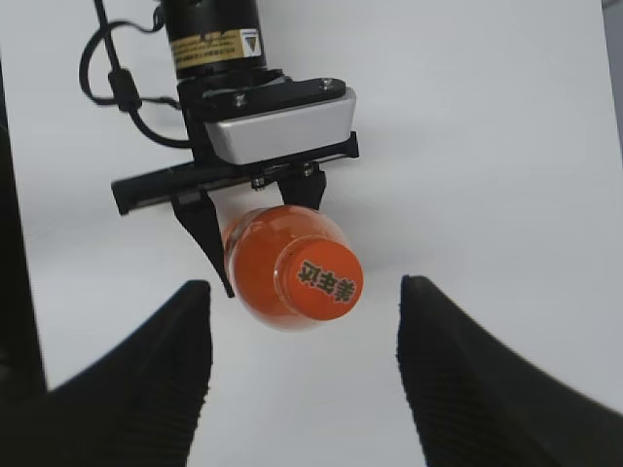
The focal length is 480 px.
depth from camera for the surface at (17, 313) 41.0 cm from the camera.
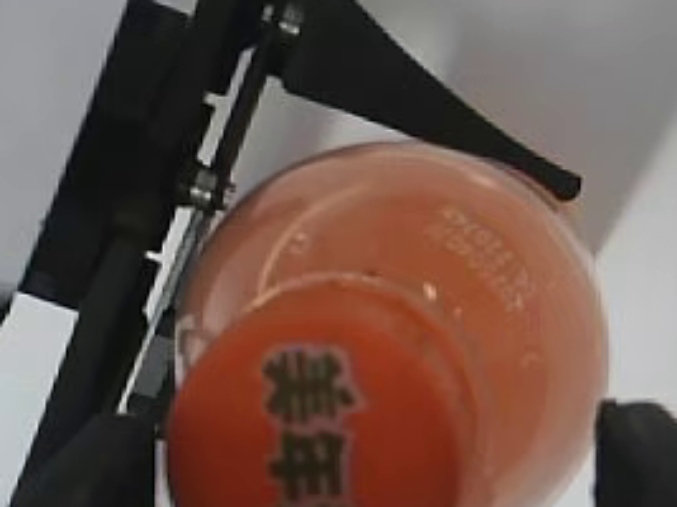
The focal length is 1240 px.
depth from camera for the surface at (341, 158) 17.6 cm from the camera.
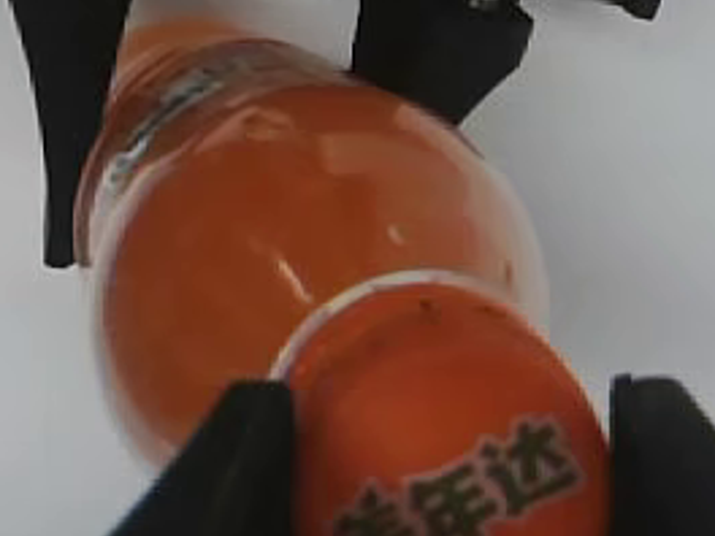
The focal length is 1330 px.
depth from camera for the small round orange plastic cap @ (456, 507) 11.4 cm from the camera.
